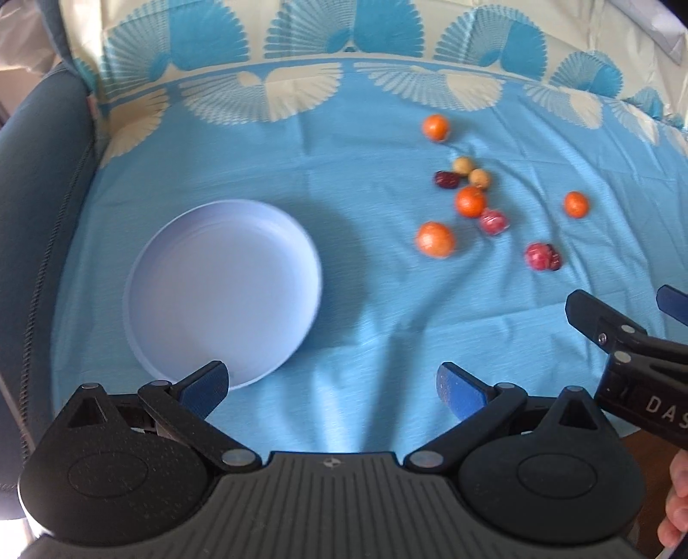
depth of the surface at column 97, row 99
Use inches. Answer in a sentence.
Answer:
The range from the camera to the surface at column 97, row 99 is 14.3 in.
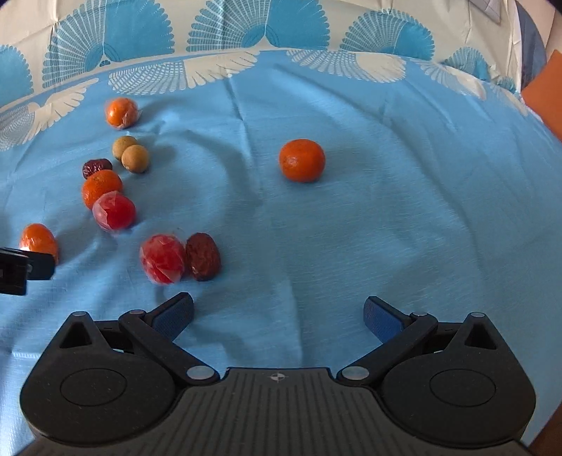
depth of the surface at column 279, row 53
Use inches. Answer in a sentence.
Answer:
The range from the camera to the surface at column 279, row 53 is 15.2 in.
